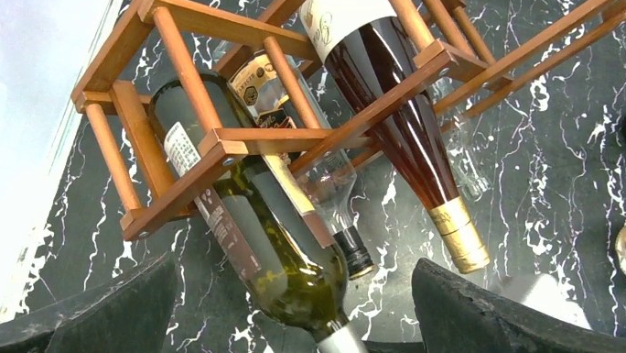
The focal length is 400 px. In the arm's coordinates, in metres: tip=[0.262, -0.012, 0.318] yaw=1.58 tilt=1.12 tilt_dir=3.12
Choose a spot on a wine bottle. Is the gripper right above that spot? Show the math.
Wine bottle: pixel (363, 48)
Where the gripper would land: (281, 283)
Error right in the image ~ 0.065 m
Error up in the image ~ 0.189 m
Image right, in the arm's axes = (cos(yaw), sin(yaw)) = (cos(1.58), sin(1.58)) = (-0.009, 1.000)
Image up, in the arm's axes = (-sin(yaw), cos(yaw)) = (-1.000, -0.009)
Move = error right * image right + error up * image up = 0.065 * (-0.009, 1.000) + 0.189 * (-1.000, -0.009) = (-0.190, 0.063) m
Target = tip + move = (0.262, -0.012) + (-0.190, 0.063) = (0.072, 0.051) m
Length of the move = sqrt((-0.190)**2 + 0.063**2) = 0.200 m
Lined up (within 0.02 m)? 0.200 >= 0.02, so no
